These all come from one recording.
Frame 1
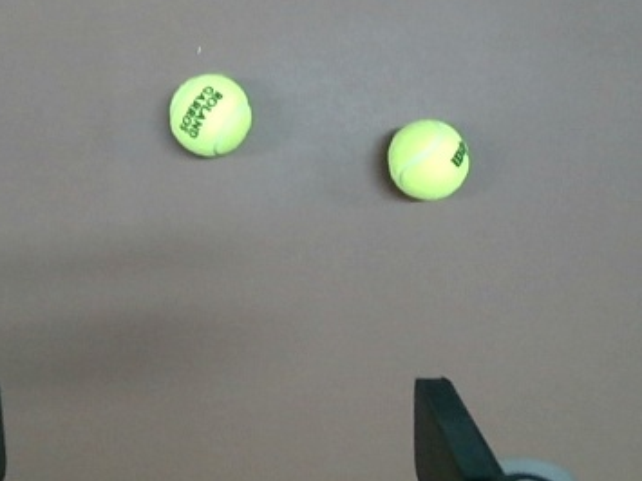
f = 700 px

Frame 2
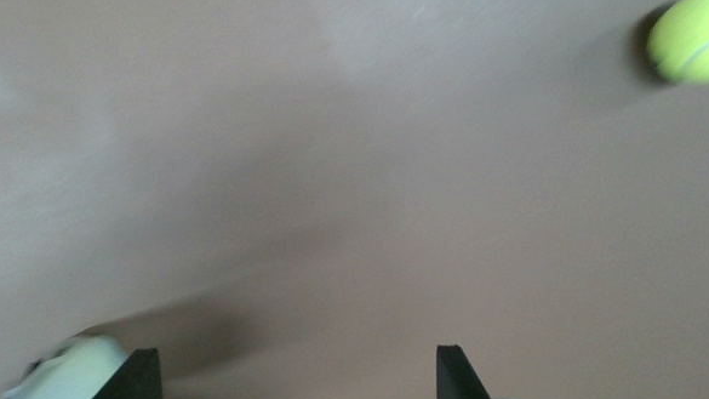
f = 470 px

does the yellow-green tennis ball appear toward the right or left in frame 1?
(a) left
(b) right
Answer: (a) left
